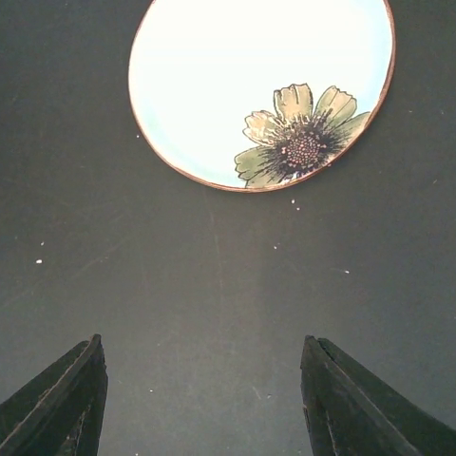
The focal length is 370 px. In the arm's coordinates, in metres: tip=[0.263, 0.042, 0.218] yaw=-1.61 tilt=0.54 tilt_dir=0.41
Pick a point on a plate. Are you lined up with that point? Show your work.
Plate: at (252, 92)
Going straight down, the gripper lands at: (267, 277)
Gap right in the picture ≈ -0.010 m
Gap up in the picture ≈ 0.149 m
Picture right, in the arm's axes = (cos(yaw), sin(yaw)) = (cos(-1.61), sin(-1.61)) = (-0.039, -0.999)
Picture up, in the arm's axes = (-sin(yaw), cos(yaw)) = (0.999, -0.039)
Move = gap right × picture right + gap up × picture up = -0.010 × (-0.039, -0.999) + 0.149 × (0.999, -0.039) = (0.149, 0.004) m
Goal = tip + move = (0.263, 0.042) + (0.149, 0.004) = (0.412, 0.046) m
Length of the move = √(0.149² + 0.004²) = 0.149 m
Lined up (within 0.02 m)? 0.149 ≥ 0.02, so no
